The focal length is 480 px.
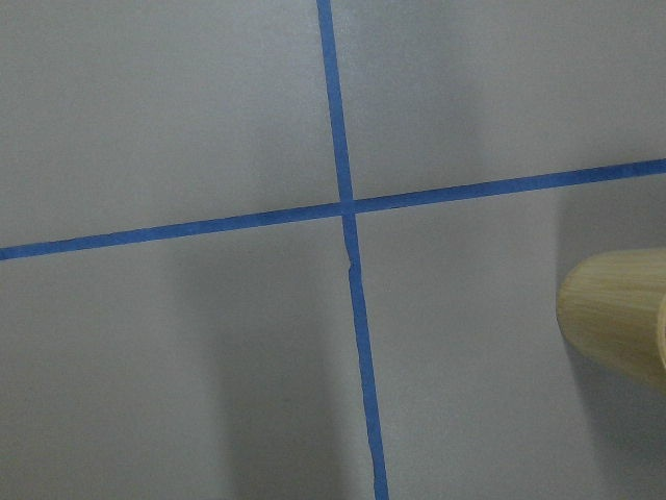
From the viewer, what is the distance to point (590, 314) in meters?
0.291

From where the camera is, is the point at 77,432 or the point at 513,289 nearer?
the point at 513,289

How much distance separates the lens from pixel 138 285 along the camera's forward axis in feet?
1.240

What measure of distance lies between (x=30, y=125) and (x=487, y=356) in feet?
1.313

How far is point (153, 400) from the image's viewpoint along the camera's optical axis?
377 mm

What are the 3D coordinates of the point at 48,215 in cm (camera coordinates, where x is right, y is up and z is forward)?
(-22.9, 2.7, 38.5)

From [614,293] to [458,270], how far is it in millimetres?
109

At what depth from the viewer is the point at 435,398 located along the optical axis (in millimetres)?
357

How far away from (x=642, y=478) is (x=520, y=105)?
0.282 meters

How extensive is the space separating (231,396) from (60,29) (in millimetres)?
322

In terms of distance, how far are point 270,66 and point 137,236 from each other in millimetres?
168

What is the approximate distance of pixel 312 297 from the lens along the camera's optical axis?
365 mm

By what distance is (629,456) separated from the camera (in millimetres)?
344

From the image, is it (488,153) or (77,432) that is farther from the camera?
(77,432)

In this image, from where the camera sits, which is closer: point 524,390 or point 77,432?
point 524,390

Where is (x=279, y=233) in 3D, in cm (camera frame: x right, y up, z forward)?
(-4.2, 1.1, 36.8)

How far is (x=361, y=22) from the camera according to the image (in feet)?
1.188

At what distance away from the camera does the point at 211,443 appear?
1.223 feet

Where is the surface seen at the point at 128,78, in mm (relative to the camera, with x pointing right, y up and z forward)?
(-162, 134, 379)

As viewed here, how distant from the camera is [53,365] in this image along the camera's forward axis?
0.385 m

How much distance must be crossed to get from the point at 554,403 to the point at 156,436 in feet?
0.991
